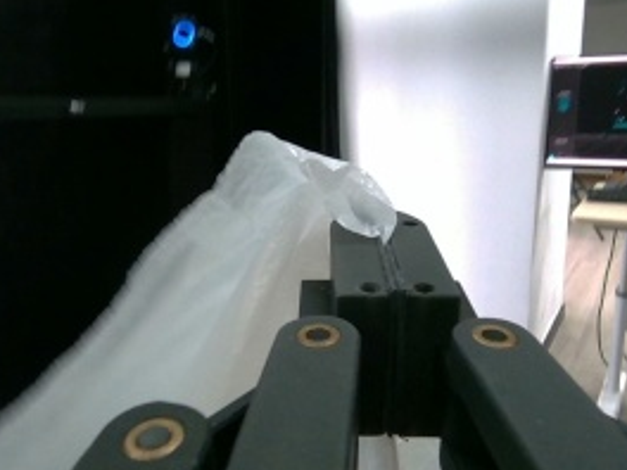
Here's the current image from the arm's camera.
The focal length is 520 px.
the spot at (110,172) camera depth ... 1.41 m
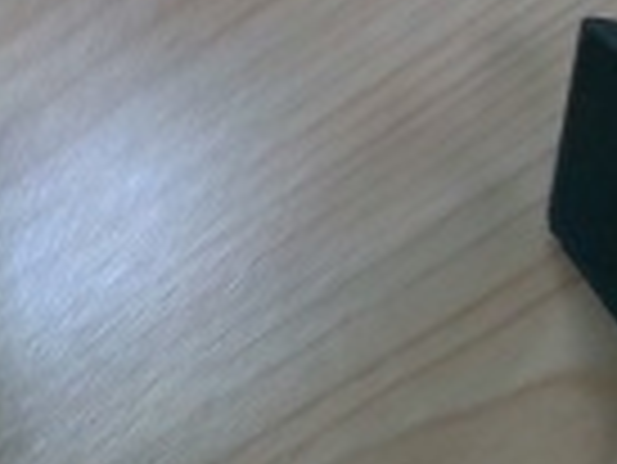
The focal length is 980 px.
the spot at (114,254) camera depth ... 0.11 m
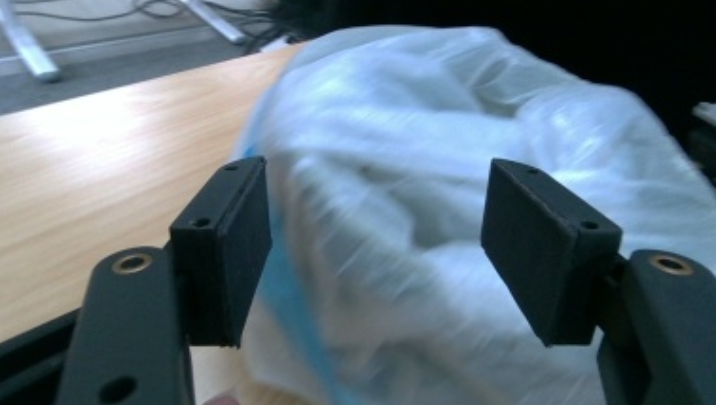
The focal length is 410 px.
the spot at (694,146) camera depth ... 0.35 m
